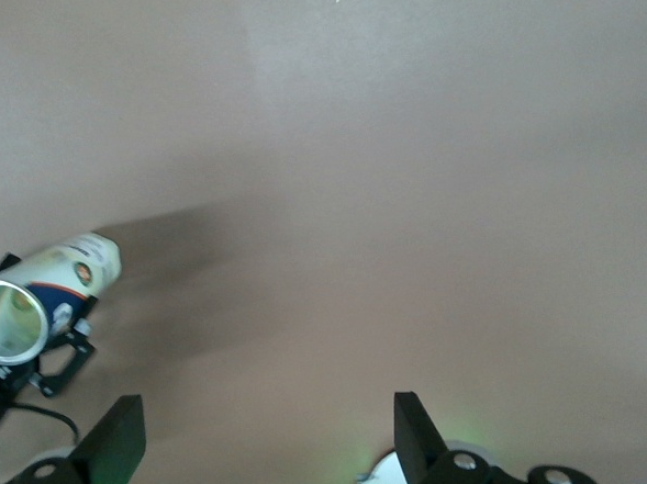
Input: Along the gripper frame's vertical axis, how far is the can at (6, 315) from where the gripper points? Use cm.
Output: down: 2.3 centimetres
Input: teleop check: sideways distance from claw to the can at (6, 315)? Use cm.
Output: left: 23.7 centimetres
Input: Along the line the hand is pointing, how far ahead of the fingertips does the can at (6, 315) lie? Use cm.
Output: around 19.8 centimetres
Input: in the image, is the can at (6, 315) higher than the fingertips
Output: yes
